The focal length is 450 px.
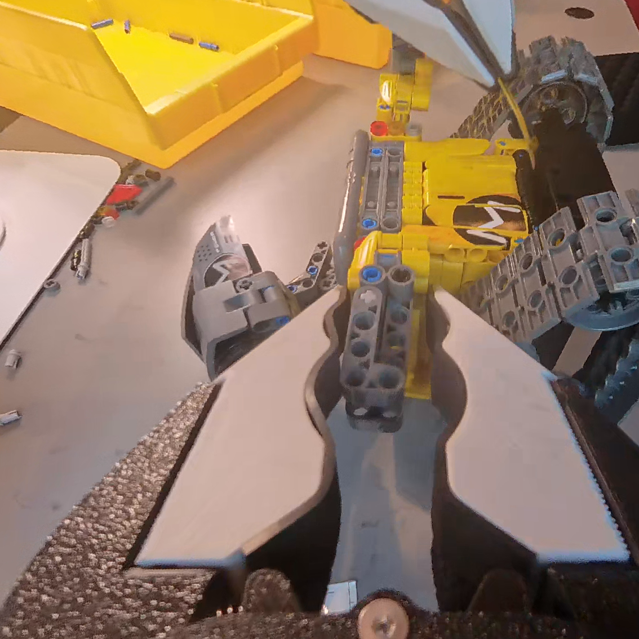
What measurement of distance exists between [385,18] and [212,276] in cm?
11.3

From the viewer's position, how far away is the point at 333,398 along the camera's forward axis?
0.105 m

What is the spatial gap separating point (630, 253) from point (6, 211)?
392 millimetres

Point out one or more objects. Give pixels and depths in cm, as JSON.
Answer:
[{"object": "thin yellow strip", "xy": [518, 114], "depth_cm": 18.0}, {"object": "grey track", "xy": [588, 261], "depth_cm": 11.8}, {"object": "grey beam", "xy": [377, 354], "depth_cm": 11.2}]

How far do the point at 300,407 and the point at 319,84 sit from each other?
0.442 meters

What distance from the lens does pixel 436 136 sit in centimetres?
38.6

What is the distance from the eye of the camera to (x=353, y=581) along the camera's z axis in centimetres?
18.3

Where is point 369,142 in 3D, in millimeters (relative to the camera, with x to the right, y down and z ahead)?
(24, -78, 205)

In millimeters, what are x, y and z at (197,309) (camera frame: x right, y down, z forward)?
(-43, -3, 180)

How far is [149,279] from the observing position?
310 mm

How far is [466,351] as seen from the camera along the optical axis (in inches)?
3.94

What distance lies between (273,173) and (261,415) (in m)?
0.313

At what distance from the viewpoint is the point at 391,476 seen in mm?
208

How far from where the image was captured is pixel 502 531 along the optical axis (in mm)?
61

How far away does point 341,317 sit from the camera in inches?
4.90
